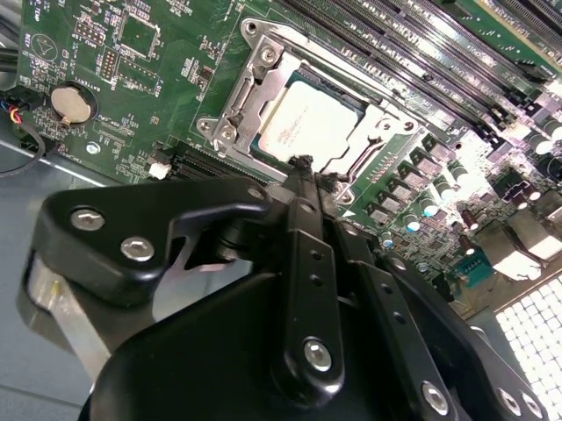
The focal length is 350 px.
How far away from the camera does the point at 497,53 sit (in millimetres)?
157

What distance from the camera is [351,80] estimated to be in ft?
0.557

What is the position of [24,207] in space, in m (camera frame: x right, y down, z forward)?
(-0.130, -0.001, 0.175)

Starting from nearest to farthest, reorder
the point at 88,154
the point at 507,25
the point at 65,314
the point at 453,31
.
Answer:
the point at 65,314, the point at 507,25, the point at 453,31, the point at 88,154

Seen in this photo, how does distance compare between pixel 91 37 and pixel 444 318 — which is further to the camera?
pixel 91 37

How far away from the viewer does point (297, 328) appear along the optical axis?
6.7 cm

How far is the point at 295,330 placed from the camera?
6.6 centimetres

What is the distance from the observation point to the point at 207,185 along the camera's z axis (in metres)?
0.104

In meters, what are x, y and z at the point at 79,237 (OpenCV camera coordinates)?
(-0.039, 0.006, 0.067)

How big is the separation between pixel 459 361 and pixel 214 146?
15.1cm

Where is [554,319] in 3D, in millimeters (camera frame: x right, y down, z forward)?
(151, 61, 189)

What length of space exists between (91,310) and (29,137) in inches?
6.94

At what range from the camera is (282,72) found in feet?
0.537

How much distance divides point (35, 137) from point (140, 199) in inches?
5.52

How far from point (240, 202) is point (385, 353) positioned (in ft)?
0.185

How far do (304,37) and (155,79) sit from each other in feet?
0.253

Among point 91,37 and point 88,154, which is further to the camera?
point 88,154

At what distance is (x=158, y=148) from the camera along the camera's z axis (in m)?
0.184

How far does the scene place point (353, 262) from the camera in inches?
4.06

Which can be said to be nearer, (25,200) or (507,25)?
(507,25)

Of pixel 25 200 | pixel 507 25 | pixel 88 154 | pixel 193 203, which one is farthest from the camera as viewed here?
pixel 88 154

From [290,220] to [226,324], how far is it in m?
0.046

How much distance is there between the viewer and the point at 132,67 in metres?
0.173
